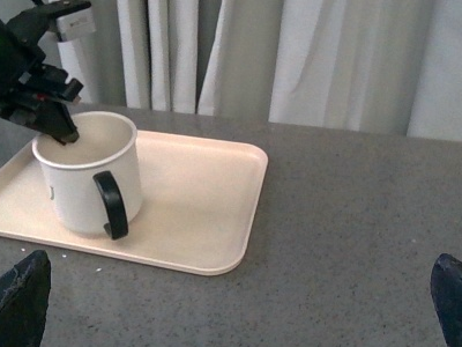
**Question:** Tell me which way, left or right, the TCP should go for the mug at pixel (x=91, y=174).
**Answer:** Going by the photo, left.

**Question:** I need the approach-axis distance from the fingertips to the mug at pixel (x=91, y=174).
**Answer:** 26.2 centimetres in the pointing direction.

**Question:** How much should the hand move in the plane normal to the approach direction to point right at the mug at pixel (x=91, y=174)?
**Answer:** Shift 10.5 centimetres left and 13.7 centimetres down.

